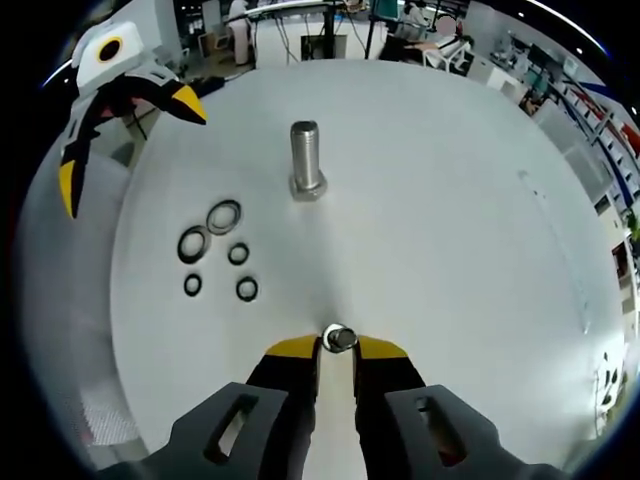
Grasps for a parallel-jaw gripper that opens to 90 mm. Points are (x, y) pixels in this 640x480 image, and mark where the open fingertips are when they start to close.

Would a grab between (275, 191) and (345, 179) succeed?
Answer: No

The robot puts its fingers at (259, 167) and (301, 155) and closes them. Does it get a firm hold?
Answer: No

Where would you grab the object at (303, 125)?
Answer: [[277, 144], [340, 177]]

